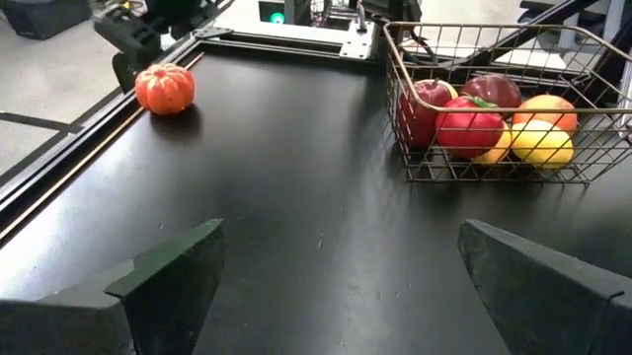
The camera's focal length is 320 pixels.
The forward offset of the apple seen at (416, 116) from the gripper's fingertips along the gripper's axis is twenty-eight centimetres.
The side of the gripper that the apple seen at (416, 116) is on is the right.
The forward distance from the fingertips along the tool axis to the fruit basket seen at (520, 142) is twenty-six centimetres.
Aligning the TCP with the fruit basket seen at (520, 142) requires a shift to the right.
